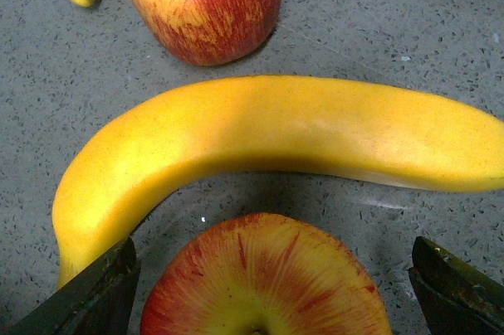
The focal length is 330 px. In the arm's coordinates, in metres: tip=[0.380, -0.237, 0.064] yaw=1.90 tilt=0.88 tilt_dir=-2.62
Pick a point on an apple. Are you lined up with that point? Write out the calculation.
Apple: pixel (263, 299)
Spot straight below the gripper: (267, 242)
Gap right in the image ≈ 0.002 m
Gap up in the image ≈ -0.016 m
Image right, in the arm's axes = (cos(yaw), sin(yaw)) = (cos(1.90), sin(1.90)) = (-0.323, 0.946)
Image up, in the arm's axes = (-sin(yaw), cos(yaw)) = (-0.946, -0.323)
Move = gap right * image right + gap up * image up = 0.002 * (-0.323, 0.946) + (-0.016) * (-0.946, -0.323) = (0.014, 0.007) m
Target = tip + move = (0.380, -0.237) + (0.014, 0.007) = (0.394, -0.230) m
Length of the move = sqrt(0.014^2 + 0.007^2) = 0.016 m
Lined up (within 0.02 m)? 0.016 < 0.02, so yes
